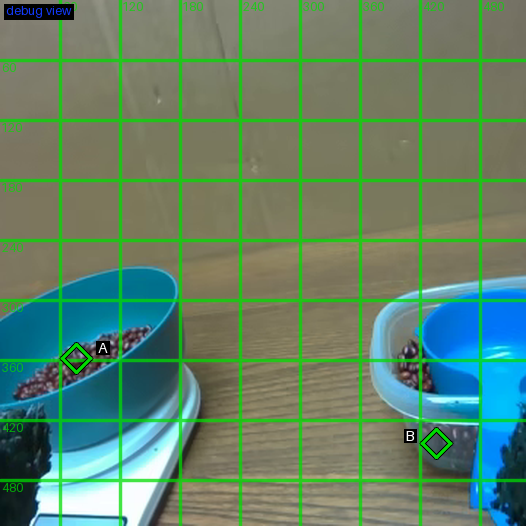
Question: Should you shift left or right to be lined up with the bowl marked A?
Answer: I'd say left.

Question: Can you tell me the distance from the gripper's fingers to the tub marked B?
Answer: approx 0.202 meters

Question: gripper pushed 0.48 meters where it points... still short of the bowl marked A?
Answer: no

